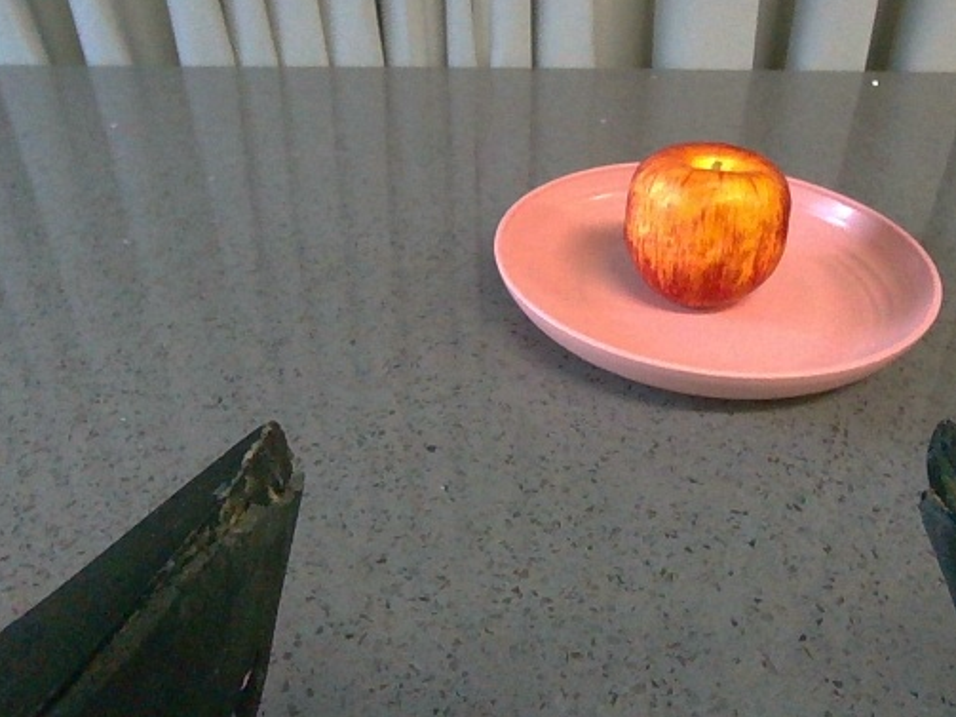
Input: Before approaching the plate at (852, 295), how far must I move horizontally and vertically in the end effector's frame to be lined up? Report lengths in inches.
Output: right 5.5, down 4.4
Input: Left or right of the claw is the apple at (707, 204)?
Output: right
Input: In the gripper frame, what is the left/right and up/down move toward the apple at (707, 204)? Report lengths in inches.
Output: right 2.5, down 2.3
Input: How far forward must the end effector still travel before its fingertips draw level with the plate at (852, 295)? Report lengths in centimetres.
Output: 21.6
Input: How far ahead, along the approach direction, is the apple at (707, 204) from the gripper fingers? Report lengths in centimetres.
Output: 19.8
